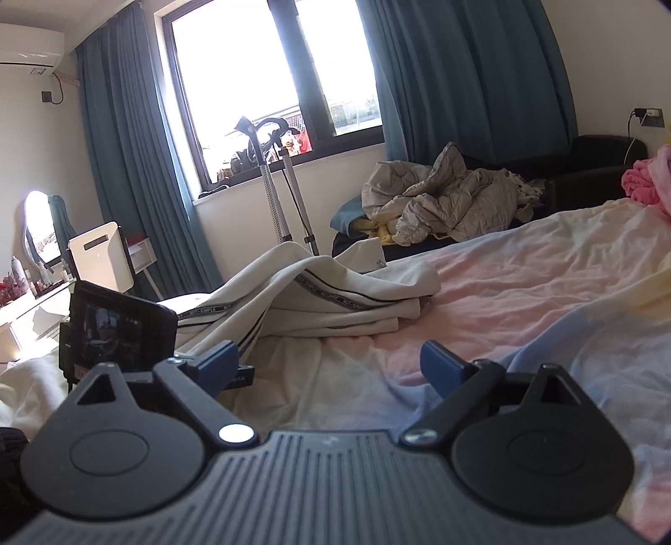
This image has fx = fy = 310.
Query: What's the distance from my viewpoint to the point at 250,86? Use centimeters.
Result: ~163.1 cm
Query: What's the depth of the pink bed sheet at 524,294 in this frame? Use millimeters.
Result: ~378 mm
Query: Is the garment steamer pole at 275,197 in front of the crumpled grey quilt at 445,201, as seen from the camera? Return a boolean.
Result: false
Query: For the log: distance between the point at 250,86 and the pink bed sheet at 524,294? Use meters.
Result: ~1.862 m
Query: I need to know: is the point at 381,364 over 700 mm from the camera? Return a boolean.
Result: false
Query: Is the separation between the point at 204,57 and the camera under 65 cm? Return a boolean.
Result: false
